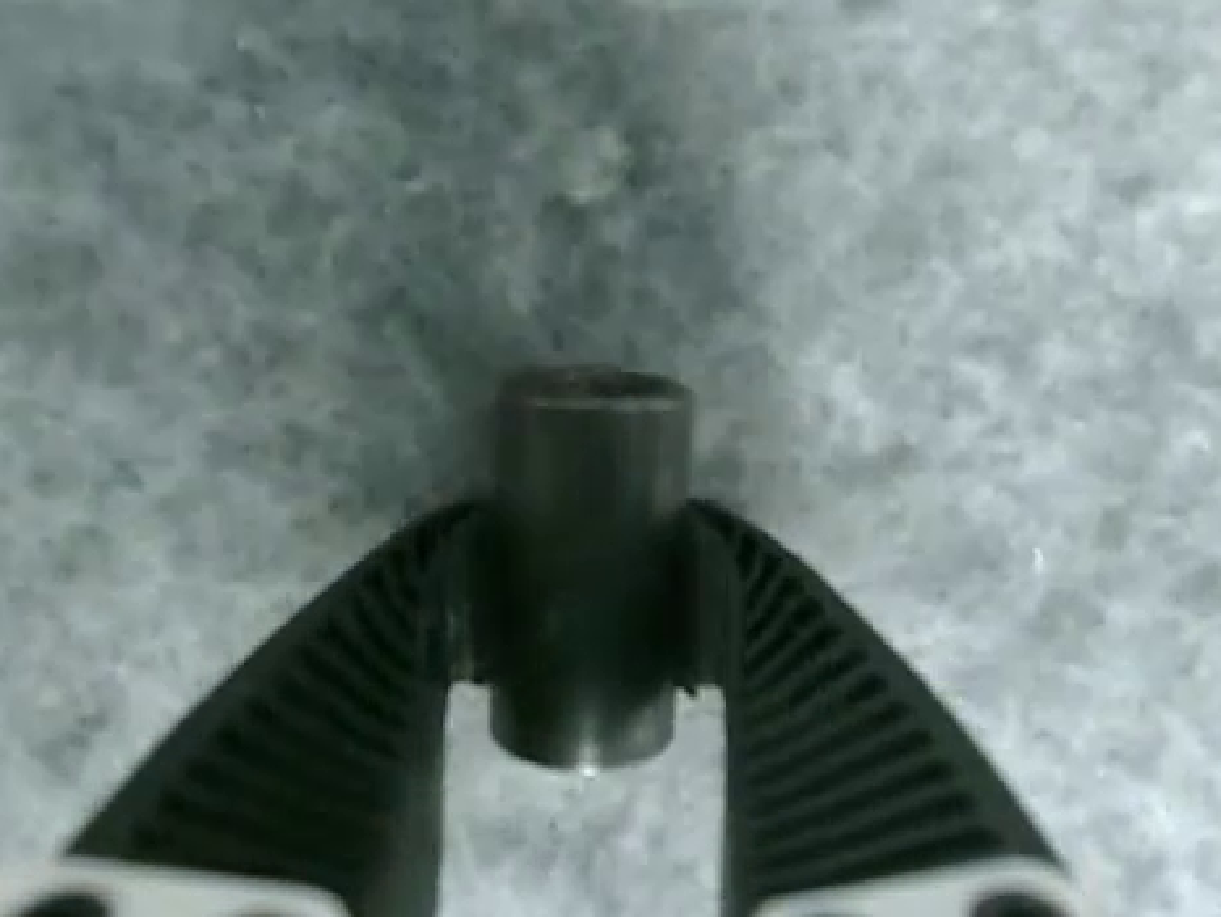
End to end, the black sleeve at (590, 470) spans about 3.8 cm.
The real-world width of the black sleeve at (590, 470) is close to 2.1 cm.
